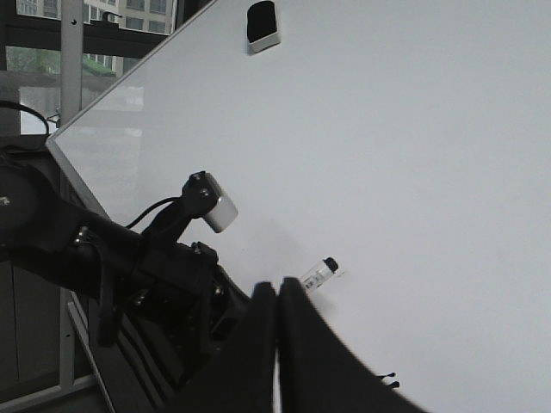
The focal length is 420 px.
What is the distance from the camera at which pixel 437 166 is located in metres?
0.440

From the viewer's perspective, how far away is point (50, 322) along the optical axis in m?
1.146

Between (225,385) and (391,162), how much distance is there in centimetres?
42.8

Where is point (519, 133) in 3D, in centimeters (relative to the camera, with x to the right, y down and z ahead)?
(23.8, -6.3, 42.2)

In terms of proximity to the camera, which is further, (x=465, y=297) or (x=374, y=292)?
(x=374, y=292)

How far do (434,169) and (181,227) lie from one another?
0.273 m

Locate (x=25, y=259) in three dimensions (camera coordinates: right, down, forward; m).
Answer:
(-0.161, 0.039, 0.270)

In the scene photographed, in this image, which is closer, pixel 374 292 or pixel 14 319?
pixel 374 292

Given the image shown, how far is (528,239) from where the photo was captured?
36.2cm

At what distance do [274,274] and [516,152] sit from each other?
269mm

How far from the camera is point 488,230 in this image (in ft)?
1.251

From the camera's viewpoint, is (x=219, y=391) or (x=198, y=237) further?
(x=198, y=237)

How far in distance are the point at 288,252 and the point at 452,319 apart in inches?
6.90

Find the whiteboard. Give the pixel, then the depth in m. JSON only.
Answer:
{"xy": [387, 130], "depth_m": 0.498}

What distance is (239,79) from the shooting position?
0.692 metres

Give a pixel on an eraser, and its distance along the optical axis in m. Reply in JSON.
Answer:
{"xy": [263, 26], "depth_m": 0.703}

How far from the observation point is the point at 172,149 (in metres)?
0.663

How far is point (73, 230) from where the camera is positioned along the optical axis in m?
0.278

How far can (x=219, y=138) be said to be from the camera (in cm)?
62.6
